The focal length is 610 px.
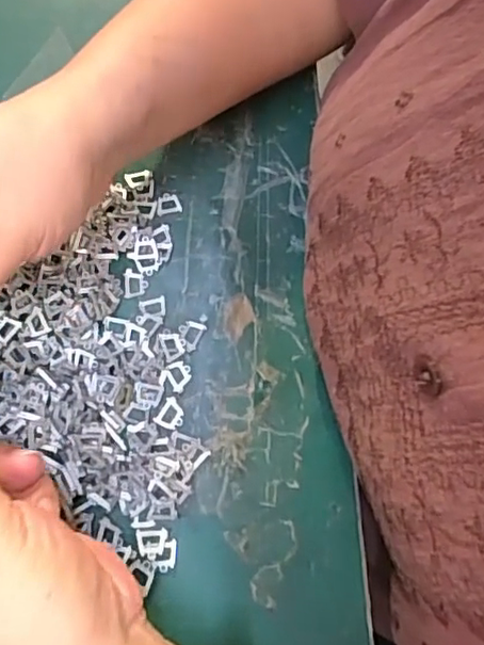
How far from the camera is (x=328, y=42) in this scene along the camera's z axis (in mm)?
287

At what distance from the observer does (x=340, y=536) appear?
0.898 feet

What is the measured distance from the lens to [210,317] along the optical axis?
0.288 meters

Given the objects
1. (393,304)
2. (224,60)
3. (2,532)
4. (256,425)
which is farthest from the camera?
(256,425)

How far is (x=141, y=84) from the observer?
0.221 m

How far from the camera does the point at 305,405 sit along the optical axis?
0.285m

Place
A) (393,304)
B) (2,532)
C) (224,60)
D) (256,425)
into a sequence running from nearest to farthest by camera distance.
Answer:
(2,532)
(393,304)
(224,60)
(256,425)

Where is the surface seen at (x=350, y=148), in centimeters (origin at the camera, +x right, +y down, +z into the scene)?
(4.1, -6.7, 23.1)

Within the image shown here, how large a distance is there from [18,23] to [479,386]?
0.972ft

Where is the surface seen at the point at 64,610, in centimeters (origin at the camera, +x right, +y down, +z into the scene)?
(-5.0, 7.9, 18.0)

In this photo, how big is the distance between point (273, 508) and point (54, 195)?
16.0 cm

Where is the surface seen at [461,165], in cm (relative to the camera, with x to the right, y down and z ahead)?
(6.9, -5.0, 19.3)

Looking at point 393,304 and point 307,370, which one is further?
point 307,370

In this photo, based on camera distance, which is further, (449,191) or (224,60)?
(224,60)

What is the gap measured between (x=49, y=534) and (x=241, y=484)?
0.337 feet

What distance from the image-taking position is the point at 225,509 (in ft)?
0.896

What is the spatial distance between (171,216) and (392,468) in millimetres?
152

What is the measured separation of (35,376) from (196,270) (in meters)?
0.089

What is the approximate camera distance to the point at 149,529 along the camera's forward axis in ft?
0.873

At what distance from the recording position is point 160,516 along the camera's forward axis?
267 mm

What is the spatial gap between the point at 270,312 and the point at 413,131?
0.375 feet

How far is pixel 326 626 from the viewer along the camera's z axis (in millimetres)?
266
